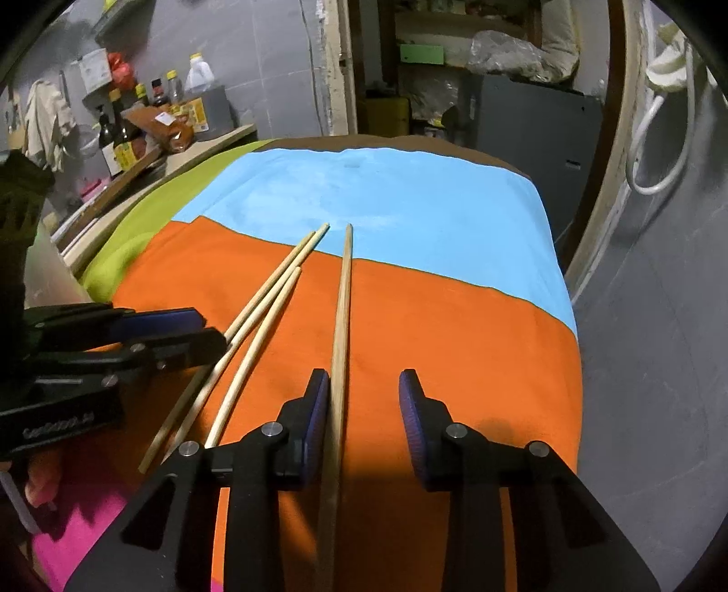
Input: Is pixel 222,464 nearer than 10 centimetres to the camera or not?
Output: yes
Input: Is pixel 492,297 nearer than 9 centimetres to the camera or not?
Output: no
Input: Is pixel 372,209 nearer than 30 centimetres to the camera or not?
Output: yes
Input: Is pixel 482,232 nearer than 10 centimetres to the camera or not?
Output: no
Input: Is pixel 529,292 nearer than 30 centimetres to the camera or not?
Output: yes
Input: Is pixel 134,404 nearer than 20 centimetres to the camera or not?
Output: yes
